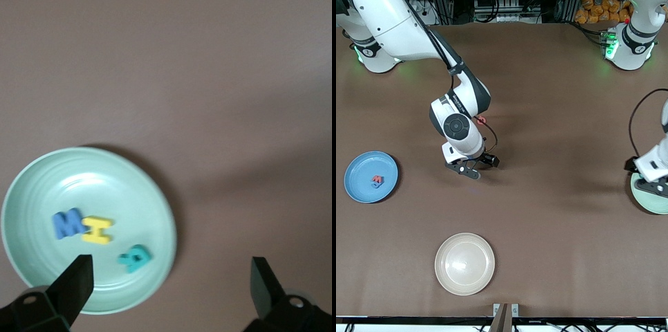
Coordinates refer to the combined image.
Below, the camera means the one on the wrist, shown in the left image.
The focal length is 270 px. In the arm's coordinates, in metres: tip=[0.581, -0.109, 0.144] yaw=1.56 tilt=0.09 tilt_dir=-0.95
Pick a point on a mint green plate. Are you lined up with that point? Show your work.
Mint green plate: pixel (24, 201)
Where the gripper would land: (190, 204)
Error right in the picture ≈ -0.194 m
Error up in the picture ≈ 0.007 m
Picture right, in the arm's axes = (cos(yaw), sin(yaw)) = (cos(1.56), sin(1.56)) = (0.011, 1.000)
Picture up, in the arm's axes = (-sin(yaw), cos(yaw)) = (-1.000, 0.011)
Move = error right × picture right + error up × picture up = -0.194 × (0.011, 1.000) + 0.007 × (-1.000, 0.011) = (-0.009, -0.194) m
New position = tip + move = (0.581, -0.109) + (-0.009, -0.194) = (0.572, -0.303) m
Distance to move = √((-0.009)² + (-0.194)²) = 0.194 m
Lined up (within 0.02 m)? 0.194 ≥ 0.02, so no
